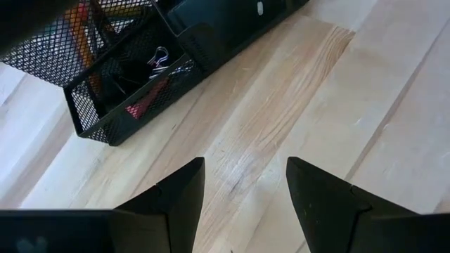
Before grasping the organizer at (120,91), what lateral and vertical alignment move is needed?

105 mm to the left; 18 mm up.

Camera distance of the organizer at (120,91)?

201 mm.

